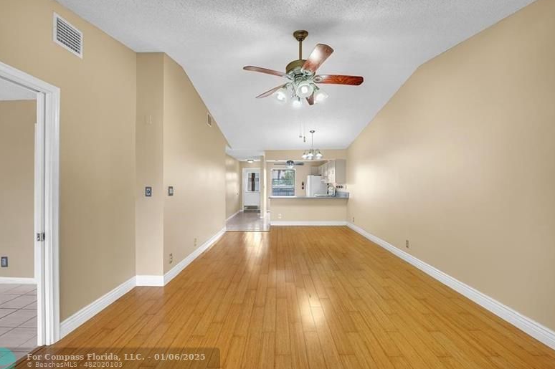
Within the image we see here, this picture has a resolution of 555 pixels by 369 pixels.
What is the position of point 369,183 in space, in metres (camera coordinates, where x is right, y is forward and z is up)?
(2.25, 5.61, 0.02)

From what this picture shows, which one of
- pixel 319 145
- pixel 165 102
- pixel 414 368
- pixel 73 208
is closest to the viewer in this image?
pixel 414 368

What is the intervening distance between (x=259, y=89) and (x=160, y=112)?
6.10 feet

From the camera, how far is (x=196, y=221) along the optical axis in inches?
159

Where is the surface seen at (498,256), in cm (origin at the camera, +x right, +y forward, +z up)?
(222, 232, -72)

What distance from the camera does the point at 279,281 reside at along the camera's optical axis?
3079mm

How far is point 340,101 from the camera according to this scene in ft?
15.2

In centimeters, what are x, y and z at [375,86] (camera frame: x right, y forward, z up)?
(174, 409, 175)

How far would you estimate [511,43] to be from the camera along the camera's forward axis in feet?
7.22

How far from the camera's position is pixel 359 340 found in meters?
1.91

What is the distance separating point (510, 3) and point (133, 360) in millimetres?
4350

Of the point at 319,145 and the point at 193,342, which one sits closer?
the point at 193,342

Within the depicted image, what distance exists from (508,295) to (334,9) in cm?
324

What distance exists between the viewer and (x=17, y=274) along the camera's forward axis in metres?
2.92

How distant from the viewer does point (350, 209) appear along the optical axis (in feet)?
22.8

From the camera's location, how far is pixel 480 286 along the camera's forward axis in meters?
2.51

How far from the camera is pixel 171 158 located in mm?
3131

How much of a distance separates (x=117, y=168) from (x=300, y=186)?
8097 millimetres

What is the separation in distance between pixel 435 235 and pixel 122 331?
3.83 m

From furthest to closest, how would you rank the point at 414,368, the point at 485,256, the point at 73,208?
the point at 485,256, the point at 73,208, the point at 414,368

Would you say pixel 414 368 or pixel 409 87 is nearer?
pixel 414 368

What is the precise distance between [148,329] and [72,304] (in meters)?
0.73

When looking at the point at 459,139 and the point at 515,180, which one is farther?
the point at 459,139
